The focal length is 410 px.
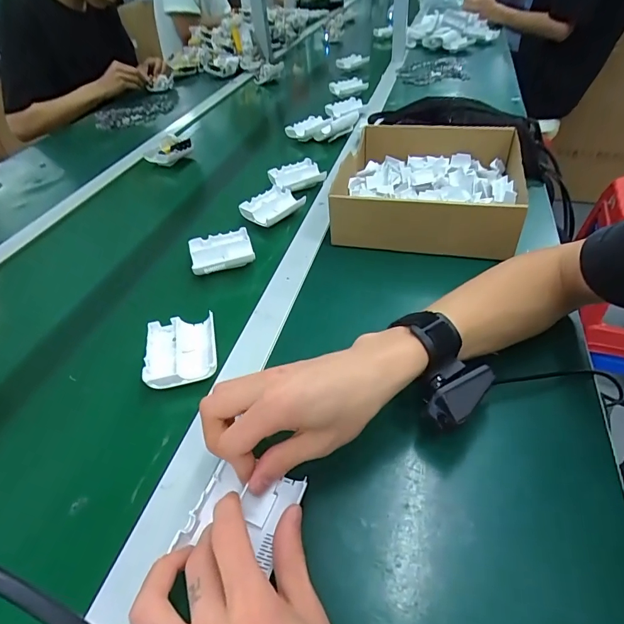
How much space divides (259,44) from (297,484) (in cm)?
135.4

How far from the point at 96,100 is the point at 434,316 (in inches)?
44.80

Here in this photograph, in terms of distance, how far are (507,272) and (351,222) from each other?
7.91 inches

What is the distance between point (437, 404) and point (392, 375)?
0.044 metres

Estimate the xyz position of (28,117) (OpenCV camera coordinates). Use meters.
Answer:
(-0.720, -0.495, 1.046)

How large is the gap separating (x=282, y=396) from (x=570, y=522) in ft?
0.712

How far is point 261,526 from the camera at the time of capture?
286 millimetres

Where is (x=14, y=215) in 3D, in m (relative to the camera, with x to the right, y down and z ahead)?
(-0.528, -0.172, 0.731)

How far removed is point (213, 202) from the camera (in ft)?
3.332

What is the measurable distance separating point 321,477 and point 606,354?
1067 mm

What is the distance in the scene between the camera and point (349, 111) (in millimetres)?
821

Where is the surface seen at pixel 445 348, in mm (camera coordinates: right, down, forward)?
(105, 29, 324)

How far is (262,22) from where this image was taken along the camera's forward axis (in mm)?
1250

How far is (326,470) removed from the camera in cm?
32.1

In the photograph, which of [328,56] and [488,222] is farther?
[328,56]

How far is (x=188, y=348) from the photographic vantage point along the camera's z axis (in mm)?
422

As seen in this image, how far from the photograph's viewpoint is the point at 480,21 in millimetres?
1265

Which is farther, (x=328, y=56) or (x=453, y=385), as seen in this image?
(x=328, y=56)

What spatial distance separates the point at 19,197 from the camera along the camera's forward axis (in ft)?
2.425

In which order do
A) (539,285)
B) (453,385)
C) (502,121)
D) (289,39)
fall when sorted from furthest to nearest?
(289,39) > (502,121) > (539,285) > (453,385)

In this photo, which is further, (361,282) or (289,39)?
(289,39)

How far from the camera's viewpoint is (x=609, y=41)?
125.5 centimetres

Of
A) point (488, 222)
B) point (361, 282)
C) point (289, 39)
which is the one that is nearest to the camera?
point (488, 222)
